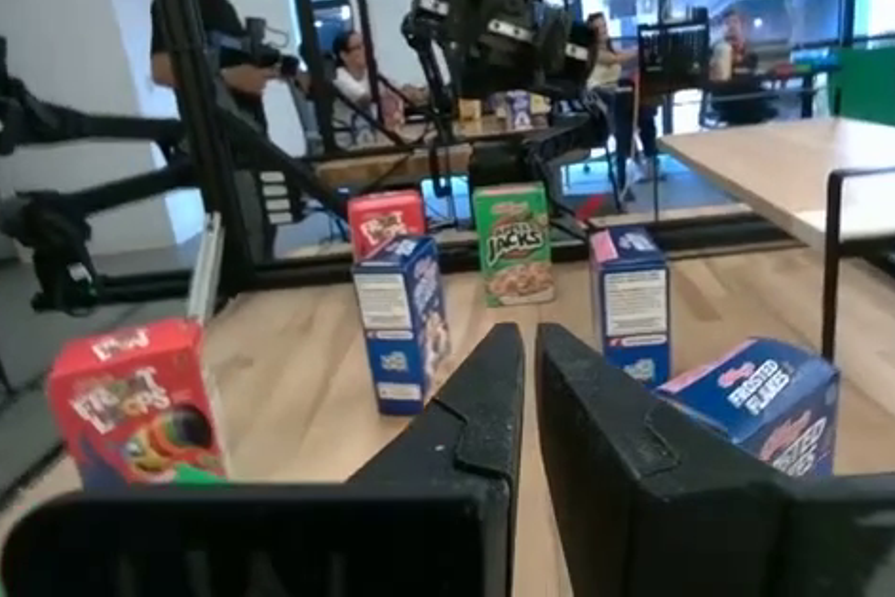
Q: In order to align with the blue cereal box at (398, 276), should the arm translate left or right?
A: Confirmed: left.
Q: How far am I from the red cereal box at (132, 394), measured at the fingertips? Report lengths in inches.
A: approx 12.9 in
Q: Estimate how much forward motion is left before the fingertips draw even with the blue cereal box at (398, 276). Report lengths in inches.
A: 12.0 in.
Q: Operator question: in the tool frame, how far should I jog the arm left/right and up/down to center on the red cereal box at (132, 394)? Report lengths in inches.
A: The alignment correction needed for the red cereal box at (132, 394) in the tool frame is 8.3 in left and 5.8 in down.
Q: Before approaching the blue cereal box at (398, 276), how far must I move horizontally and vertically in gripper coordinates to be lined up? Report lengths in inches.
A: The gripper should go 2.7 in left and 4.6 in down.
